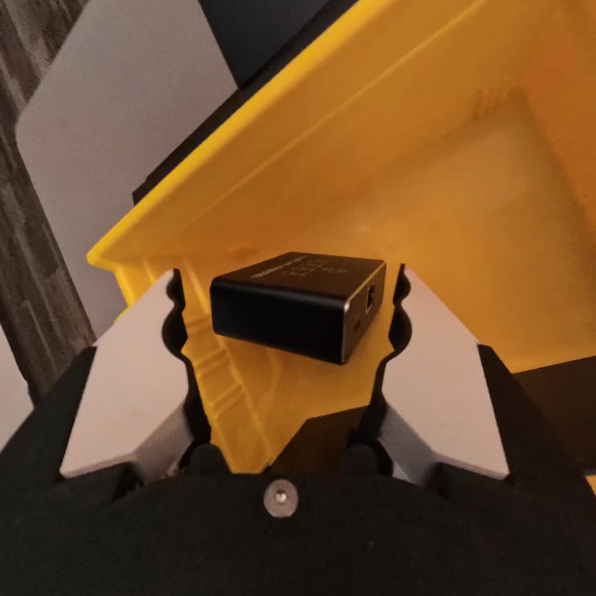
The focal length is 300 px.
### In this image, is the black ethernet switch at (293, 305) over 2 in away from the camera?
yes

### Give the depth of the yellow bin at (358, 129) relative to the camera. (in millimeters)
124 mm

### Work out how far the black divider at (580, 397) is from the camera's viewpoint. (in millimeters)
123 mm

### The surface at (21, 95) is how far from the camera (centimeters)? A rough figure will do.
151 cm

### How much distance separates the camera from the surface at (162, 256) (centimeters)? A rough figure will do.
16 cm

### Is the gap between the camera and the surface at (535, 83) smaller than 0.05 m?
no

